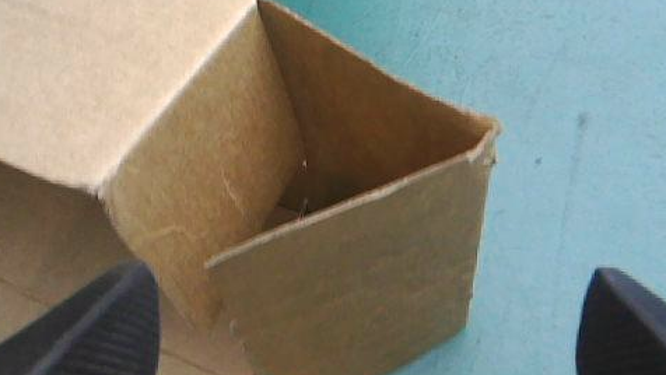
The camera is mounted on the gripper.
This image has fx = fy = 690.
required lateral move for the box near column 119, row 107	left
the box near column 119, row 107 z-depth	26 cm
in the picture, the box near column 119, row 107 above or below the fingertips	above
